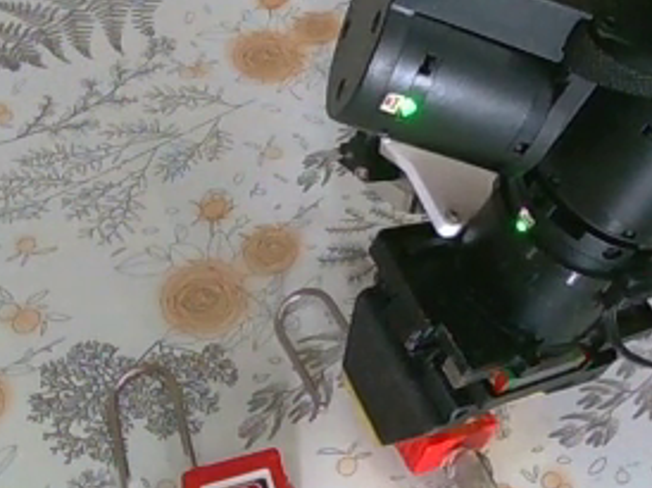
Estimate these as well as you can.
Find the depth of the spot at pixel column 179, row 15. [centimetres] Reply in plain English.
About 56.7 cm.

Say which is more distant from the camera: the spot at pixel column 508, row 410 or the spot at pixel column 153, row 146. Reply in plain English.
the spot at pixel column 153, row 146

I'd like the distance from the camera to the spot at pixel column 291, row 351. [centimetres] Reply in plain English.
The depth is 43.1 cm.

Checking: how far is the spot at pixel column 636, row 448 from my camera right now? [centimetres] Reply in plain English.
I'd estimate 41.6 cm.

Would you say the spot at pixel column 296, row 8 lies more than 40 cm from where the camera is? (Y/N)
Y

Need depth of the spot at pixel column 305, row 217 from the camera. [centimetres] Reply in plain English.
47.9 cm, roughly.

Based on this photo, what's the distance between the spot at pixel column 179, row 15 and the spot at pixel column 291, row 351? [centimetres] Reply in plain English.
About 24.4 cm, straight-line.

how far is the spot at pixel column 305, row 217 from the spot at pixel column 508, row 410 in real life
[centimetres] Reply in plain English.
It comes to 13.9 cm.

